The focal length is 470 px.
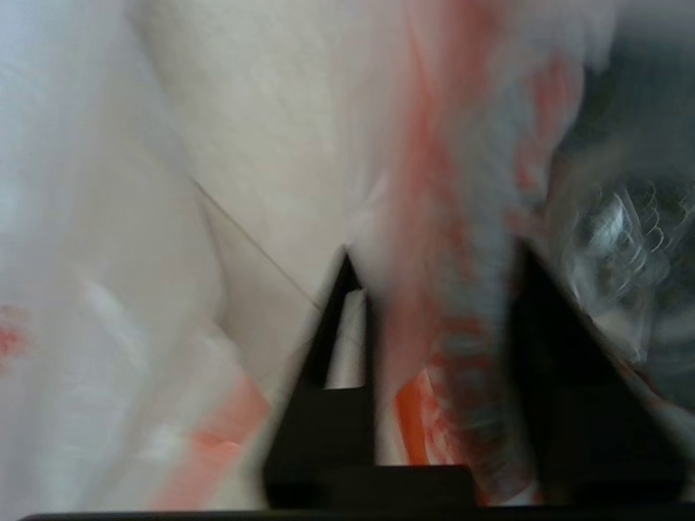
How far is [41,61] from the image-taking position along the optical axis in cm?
29.5

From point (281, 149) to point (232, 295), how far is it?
0.447 feet

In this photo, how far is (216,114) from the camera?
385mm

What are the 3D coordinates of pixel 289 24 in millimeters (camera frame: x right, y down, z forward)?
(-42, -175, 359)

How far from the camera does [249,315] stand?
43.5 centimetres

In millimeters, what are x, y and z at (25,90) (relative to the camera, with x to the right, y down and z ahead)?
(-186, -99, 296)

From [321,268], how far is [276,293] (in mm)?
48

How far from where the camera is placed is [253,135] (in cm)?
38.8

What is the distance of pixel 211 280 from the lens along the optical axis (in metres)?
0.374

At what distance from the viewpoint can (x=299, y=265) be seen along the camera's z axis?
1.386 feet

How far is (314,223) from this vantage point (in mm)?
409

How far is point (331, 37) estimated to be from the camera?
1.169 ft

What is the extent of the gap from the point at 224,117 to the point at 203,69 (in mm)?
37

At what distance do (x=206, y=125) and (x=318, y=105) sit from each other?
0.298 feet

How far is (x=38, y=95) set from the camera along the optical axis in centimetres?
29.5

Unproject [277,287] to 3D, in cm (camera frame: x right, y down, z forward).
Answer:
(-6.1, 2.4, 43.0)
